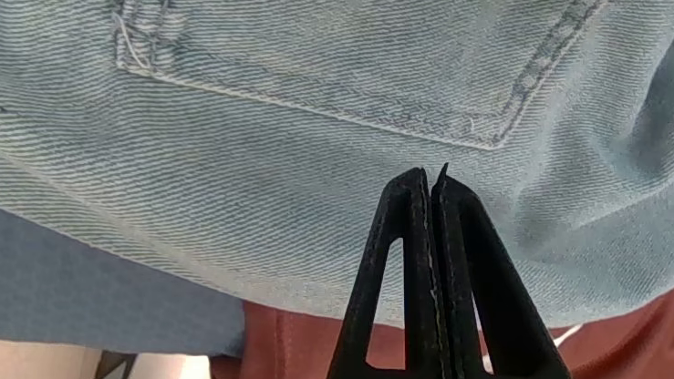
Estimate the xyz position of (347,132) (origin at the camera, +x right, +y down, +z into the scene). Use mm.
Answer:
(3, -16, 167)

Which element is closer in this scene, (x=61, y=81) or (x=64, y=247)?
(x=61, y=81)

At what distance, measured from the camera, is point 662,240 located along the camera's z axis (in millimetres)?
230

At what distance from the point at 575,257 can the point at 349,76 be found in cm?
11.4

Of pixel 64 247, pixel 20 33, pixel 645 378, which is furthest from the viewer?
pixel 645 378

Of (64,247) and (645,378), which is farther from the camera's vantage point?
(645,378)

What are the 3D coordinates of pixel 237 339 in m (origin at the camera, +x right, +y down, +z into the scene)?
(-0.045, 0.068, 0.269)

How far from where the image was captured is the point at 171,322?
10.04 inches

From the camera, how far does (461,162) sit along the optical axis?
180mm

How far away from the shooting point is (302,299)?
0.178 meters

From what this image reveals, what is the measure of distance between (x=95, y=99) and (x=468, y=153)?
0.103 m

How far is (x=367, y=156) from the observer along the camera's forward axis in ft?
0.561

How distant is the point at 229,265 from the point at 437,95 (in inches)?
2.97

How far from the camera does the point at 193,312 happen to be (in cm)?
25.4

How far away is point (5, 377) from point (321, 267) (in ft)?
2.942

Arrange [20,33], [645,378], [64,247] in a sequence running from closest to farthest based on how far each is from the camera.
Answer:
[20,33], [64,247], [645,378]

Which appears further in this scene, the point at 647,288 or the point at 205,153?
the point at 647,288

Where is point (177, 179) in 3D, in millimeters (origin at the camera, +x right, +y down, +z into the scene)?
(-41, -3, 155)

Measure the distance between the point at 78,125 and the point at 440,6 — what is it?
9.4 centimetres

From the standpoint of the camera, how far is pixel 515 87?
6.77 inches

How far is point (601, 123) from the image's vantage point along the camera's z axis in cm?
18.9

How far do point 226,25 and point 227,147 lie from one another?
0.031 meters

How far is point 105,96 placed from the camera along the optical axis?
14.4 cm
